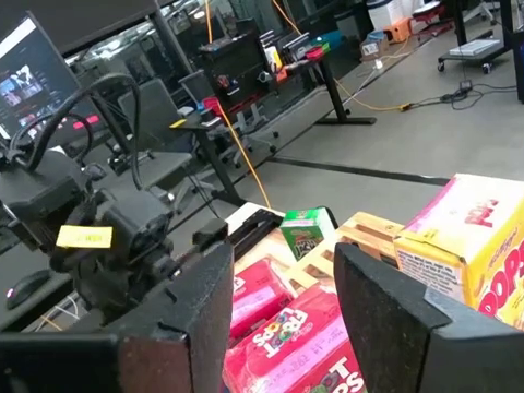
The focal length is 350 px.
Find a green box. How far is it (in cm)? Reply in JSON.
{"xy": [307, 227], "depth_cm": 55.8}
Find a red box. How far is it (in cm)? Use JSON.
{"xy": [293, 358], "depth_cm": 16.2}
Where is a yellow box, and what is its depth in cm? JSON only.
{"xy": [467, 243], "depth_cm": 17.2}
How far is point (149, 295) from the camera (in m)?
0.280
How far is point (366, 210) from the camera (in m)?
2.169
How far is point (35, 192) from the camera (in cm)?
26.9
